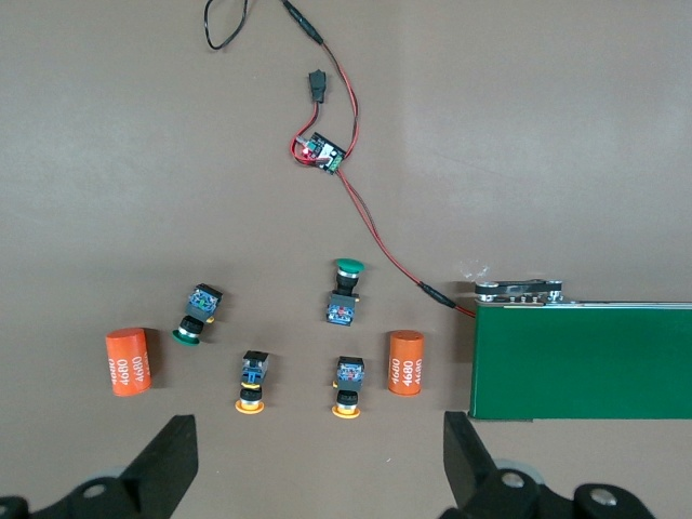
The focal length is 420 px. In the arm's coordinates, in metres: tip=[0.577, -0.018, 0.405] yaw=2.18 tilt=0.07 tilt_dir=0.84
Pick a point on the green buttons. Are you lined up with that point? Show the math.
Green buttons: at (196, 315)
Spot straight below the gripper: (336, 265)
Gap right in the image ~ -0.187 m
Gap up in the image ~ -0.060 m
Image right, in the arm's axes = (cos(yaw), sin(yaw)) = (cos(2.18), sin(2.18)) = (-0.572, 0.820)
Image up, in the arm's axes = (-sin(yaw), cos(yaw)) = (-0.820, -0.572)
Move = gap right * image right + gap up * image up = -0.187 * (-0.572, 0.820) + (-0.060) * (-0.820, -0.572) = (0.156, -0.119) m
Goal = tip + move = (0.577, -0.018) + (0.156, -0.119) = (0.733, -0.137) m
Length of the move = sqrt(0.156**2 + (-0.119)**2) = 0.196 m
Lined up (within 0.02 m)? 0.196 >= 0.02, so no
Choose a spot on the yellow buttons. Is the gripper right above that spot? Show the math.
Yellow buttons: at (252, 382)
Spot straight below the gripper: (336, 265)
Gap right in the image ~ -0.117 m
Gap up in the image ~ -0.151 m
Image right, in the arm's axes = (cos(yaw), sin(yaw)) = (cos(2.18), sin(2.18)) = (-0.572, 0.820)
Image up, in the arm's axes = (-sin(yaw), cos(yaw)) = (-0.820, -0.572)
Move = gap right * image right + gap up * image up = -0.117 * (-0.572, 0.820) + (-0.151) * (-0.820, -0.572) = (0.191, -0.010) m
Goal = tip + move = (0.577, -0.018) + (0.191, -0.010) = (0.768, -0.028) m
Length of the move = sqrt(0.191**2 + (-0.010)**2) = 0.191 m
Lined up (within 0.02 m)? 0.191 >= 0.02, so no
